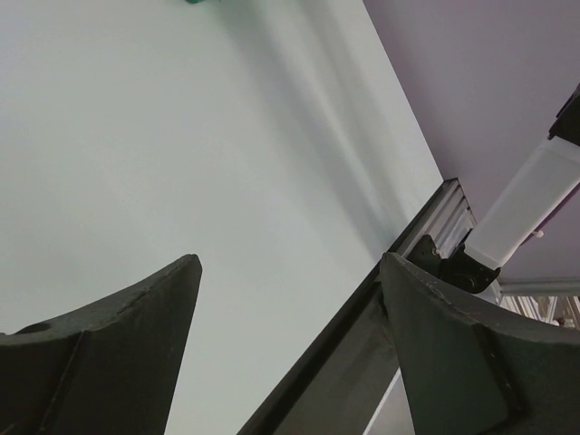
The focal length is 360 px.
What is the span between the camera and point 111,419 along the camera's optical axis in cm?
8.0

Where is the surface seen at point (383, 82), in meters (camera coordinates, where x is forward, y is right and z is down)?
(0.674, 0.180, -0.250)

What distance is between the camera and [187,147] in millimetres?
390

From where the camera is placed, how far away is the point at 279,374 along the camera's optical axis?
0.411m

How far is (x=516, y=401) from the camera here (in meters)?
0.062

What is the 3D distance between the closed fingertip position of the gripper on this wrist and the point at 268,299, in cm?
28.5

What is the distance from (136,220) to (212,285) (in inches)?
4.02

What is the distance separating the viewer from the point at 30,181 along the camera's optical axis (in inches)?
11.53

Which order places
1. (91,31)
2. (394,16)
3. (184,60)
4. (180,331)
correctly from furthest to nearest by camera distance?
(394,16) > (184,60) > (91,31) > (180,331)

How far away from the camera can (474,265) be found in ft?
1.629

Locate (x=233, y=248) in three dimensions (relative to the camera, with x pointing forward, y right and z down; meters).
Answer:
(0.402, -0.064, 0.038)

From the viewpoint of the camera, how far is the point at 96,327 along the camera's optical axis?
0.244 ft

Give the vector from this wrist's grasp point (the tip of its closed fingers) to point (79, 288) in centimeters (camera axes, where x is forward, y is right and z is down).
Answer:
(15.1, -17.7, 4.6)

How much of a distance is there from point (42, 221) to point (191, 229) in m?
0.131

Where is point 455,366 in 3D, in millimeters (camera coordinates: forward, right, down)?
(83, 39, 36)

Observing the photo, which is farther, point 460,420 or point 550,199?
point 550,199

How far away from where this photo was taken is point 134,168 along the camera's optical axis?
349mm

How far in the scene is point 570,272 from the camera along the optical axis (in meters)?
0.729

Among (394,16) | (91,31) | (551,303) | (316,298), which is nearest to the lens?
(91,31)

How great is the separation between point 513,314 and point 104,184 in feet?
1.107

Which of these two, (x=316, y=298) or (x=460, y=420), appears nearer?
(x=460, y=420)

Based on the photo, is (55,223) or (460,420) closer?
(460,420)

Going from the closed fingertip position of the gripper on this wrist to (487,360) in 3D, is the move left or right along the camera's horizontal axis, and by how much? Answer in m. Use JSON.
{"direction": "right", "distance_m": 0.041}

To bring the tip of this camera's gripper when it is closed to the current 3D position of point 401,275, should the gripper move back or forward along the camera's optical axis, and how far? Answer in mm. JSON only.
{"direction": "back", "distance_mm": 25}

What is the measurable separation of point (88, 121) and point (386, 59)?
57.0 cm

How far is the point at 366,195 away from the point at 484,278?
0.692ft

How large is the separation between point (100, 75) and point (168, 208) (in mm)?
143
